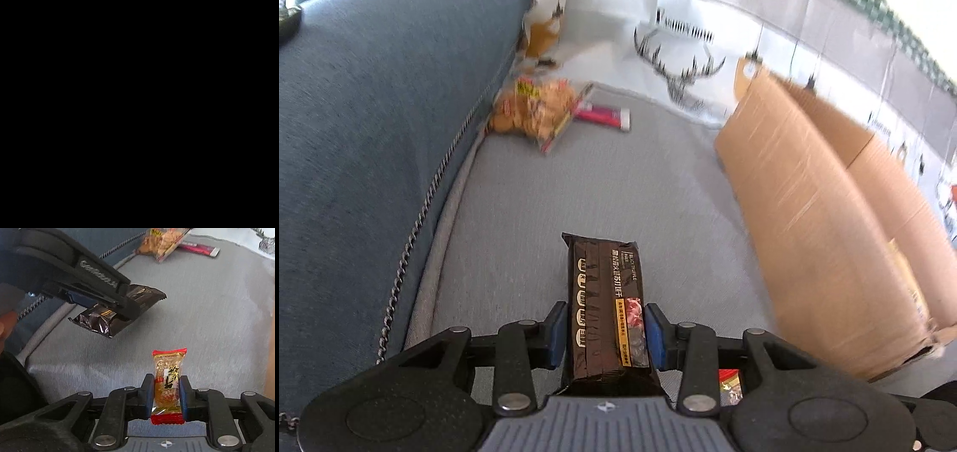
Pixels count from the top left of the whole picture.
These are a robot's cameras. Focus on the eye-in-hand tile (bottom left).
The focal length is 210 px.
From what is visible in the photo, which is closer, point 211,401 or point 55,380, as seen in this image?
point 211,401

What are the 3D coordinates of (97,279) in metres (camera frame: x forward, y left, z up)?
(0.122, 0.025, 0.036)

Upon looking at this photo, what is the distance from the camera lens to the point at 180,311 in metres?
0.28

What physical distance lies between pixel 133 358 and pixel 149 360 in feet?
0.06

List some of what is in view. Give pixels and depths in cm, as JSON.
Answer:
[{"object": "small red-and-gold candy", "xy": [168, 384], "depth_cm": 12.5}]

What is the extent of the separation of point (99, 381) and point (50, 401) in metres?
0.06

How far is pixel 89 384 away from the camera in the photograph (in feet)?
0.71

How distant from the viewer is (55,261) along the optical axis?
0.10 meters

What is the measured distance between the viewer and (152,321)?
26.9cm

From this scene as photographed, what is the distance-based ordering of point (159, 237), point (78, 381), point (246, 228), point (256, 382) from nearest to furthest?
1. point (256, 382)
2. point (78, 381)
3. point (159, 237)
4. point (246, 228)

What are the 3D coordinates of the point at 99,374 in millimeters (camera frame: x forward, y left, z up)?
(224, 42, -37)

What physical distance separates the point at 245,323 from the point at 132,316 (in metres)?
0.15

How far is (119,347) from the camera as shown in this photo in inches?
9.68

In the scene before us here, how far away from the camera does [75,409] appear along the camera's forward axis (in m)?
0.08

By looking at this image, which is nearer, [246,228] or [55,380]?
[55,380]

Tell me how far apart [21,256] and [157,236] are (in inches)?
13.61

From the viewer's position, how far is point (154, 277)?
34.1 cm

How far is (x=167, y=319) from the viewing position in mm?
268
